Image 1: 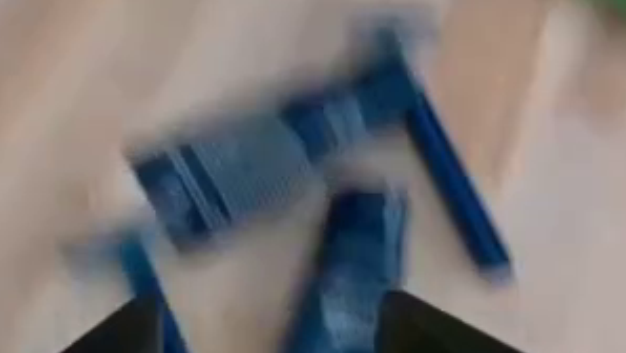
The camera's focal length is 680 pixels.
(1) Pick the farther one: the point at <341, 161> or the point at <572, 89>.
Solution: the point at <572, 89>
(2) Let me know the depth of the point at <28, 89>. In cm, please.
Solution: 25.0 centimeters
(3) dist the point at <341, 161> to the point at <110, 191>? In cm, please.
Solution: 8.7 centimeters
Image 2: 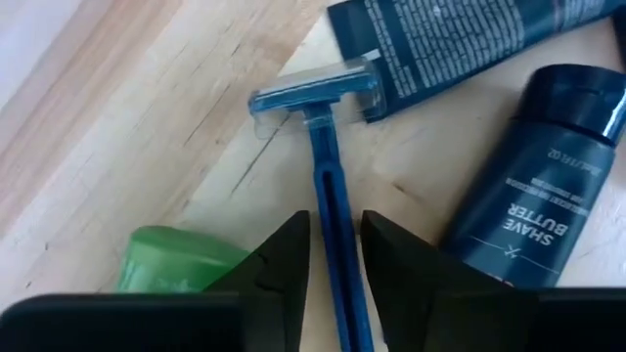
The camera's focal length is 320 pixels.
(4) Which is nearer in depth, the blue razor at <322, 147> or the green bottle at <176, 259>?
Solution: the green bottle
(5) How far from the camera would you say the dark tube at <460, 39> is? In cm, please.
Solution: 10.2 centimeters
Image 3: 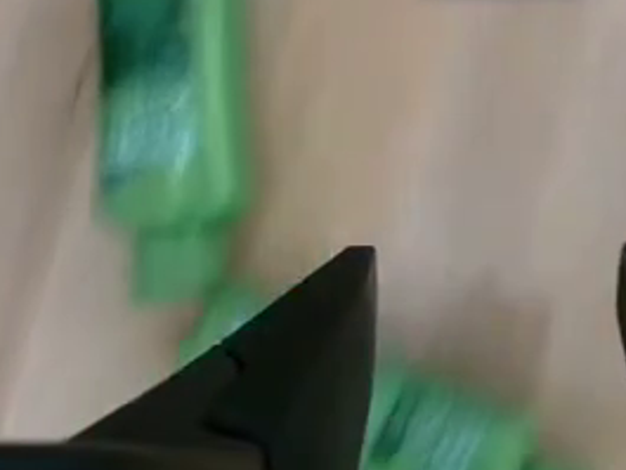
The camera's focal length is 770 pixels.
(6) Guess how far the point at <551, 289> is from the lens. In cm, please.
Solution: 18.7 centimeters
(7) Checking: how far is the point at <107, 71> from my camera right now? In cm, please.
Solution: 19.7 centimeters
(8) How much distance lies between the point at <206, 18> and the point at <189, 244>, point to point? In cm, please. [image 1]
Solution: 10.3 centimeters
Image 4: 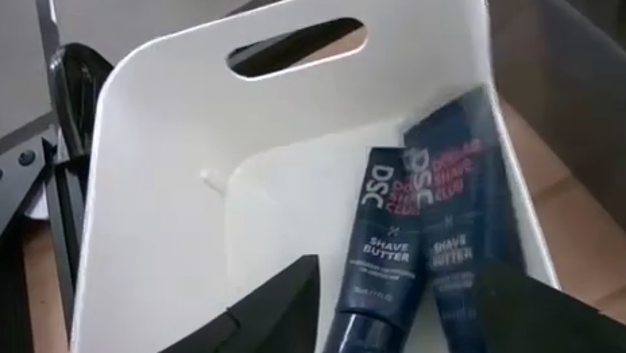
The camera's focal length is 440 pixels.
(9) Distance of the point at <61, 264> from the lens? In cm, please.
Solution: 21.8 centimeters
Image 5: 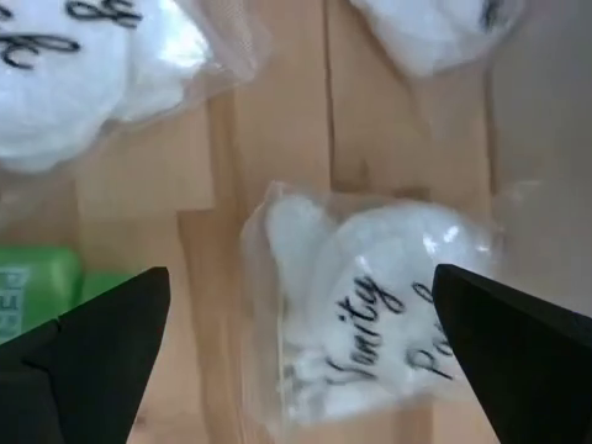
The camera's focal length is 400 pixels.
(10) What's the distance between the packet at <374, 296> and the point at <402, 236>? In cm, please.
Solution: 2.4 centimeters
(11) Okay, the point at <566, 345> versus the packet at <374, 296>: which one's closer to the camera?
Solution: the point at <566, 345>
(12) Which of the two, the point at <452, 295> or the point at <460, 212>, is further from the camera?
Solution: the point at <460, 212>
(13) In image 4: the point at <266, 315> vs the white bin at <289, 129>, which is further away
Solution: the white bin at <289, 129>
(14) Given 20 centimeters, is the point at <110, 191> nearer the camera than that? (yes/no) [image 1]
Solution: no
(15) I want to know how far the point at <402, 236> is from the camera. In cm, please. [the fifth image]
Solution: 14.8 centimeters
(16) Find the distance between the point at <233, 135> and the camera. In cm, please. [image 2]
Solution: 11.0 centimeters
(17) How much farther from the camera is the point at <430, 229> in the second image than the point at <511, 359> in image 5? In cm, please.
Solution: 2.9 centimeters
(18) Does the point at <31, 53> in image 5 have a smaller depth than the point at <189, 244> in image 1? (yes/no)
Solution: yes
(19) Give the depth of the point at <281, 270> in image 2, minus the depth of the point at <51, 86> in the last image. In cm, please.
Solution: -3.2 centimeters
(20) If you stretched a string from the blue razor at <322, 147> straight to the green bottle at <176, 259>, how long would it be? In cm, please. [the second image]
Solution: 5.4 centimeters
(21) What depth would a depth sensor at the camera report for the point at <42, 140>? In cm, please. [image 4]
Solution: 25.3 centimeters
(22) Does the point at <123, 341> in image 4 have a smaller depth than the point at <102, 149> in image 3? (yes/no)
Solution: yes
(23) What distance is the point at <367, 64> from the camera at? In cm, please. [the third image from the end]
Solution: 20.5 centimeters
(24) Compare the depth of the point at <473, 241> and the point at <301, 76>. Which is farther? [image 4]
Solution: the point at <301, 76>
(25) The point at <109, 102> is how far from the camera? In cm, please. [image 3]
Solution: 19.6 centimeters
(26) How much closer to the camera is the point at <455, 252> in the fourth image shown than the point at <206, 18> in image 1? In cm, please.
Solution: 15.2 centimeters
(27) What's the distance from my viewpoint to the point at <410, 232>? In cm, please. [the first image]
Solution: 25.7 centimeters
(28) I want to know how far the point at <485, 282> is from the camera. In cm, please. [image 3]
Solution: 19.2 centimeters
